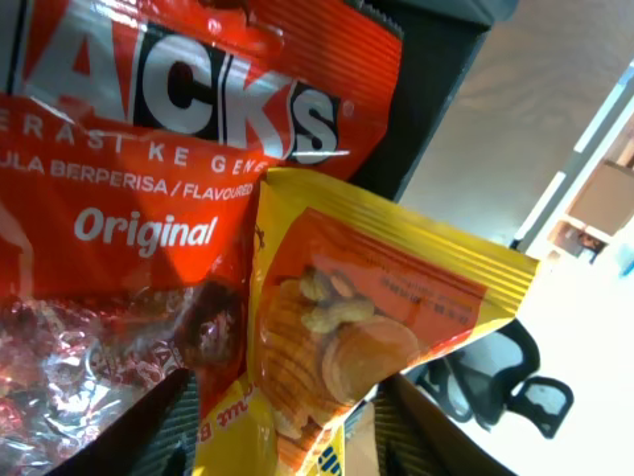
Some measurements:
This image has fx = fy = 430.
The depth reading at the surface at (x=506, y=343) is 176 centimetres.
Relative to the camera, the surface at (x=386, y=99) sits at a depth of 12 centimetres.
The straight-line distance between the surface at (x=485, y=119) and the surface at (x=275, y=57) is 31 centimetres.
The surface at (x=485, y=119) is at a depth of 36 centimetres.
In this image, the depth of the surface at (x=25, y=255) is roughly 7 centimetres.
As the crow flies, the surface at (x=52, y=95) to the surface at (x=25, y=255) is 3 centimetres.
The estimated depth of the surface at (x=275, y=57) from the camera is 9 centimetres.
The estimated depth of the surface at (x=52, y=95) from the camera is 7 centimetres.
